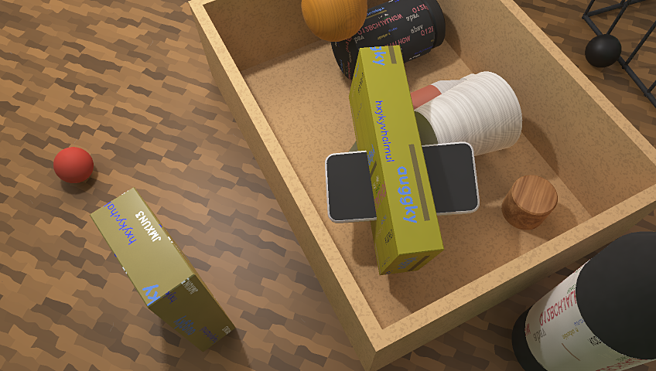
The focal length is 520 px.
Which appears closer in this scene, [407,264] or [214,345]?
[407,264]

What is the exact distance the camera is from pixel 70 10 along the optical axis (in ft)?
2.320

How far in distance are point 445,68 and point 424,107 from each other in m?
0.160

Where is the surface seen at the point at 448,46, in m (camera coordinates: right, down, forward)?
(0.154, -0.178, 0.662)

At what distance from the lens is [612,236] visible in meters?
0.497

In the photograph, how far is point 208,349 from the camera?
0.493m

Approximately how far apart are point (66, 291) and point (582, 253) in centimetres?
51.3

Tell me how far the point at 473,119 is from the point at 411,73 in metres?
0.165

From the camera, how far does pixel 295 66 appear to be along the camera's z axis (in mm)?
651

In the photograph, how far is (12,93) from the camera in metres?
0.641

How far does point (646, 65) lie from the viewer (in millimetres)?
647

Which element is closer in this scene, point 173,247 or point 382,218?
point 173,247

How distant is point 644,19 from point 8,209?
0.813 metres

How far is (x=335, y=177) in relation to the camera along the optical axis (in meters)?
0.496

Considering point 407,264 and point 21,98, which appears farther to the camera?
point 21,98

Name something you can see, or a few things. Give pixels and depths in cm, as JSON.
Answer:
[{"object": "box", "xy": [394, 162], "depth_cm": 44.1}, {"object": "cup", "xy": [473, 115], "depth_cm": 50.0}, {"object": "jar", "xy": [394, 28], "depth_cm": 58.5}, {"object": "ball", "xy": [603, 50], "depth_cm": 61.6}]

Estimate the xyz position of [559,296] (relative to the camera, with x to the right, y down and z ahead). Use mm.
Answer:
(175, 84, 391)

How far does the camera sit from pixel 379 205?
46.6 centimetres
